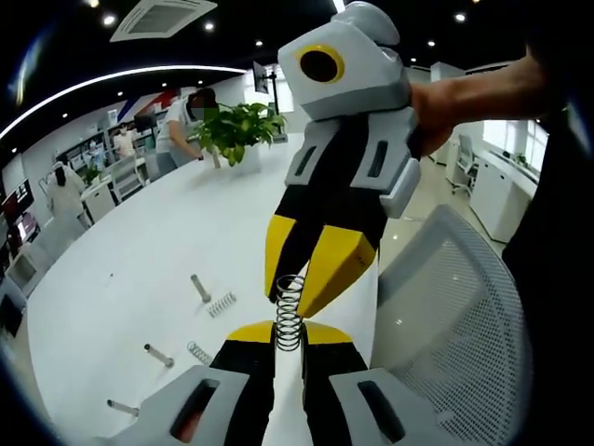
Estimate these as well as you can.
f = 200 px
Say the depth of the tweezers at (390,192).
I can't tell, because I don't see any tweezers.
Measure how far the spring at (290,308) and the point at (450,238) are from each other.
Around 23.1 cm.
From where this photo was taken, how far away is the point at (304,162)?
I'd estimate 12.9 cm.
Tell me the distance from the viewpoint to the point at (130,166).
Approximately 201.5 cm.
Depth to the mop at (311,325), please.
I can't tell, because I don't see any mop.
